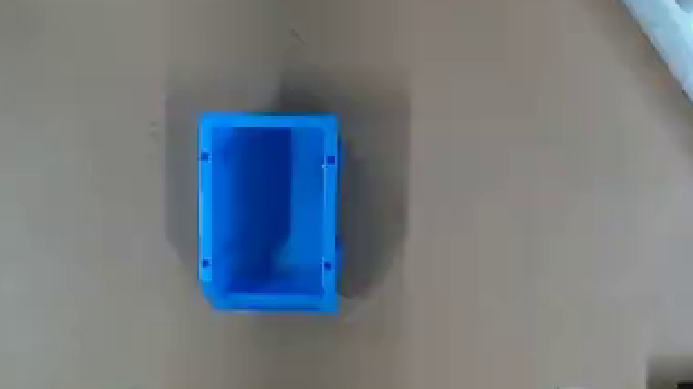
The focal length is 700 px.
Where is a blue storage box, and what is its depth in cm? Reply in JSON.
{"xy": [266, 208], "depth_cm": 65.1}
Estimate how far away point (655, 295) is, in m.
0.652
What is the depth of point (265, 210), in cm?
65.2
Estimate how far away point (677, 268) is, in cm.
65.0
